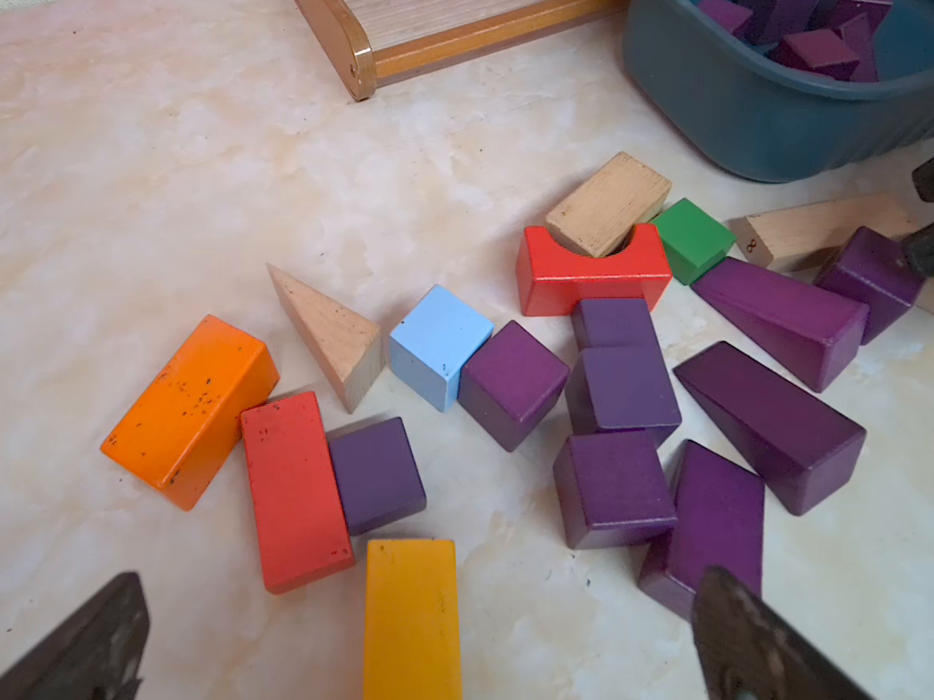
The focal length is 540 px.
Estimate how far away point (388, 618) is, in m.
0.17
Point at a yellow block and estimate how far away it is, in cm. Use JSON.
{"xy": [414, 697], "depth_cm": 15.5}
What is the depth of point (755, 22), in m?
0.33
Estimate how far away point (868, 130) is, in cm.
25.4
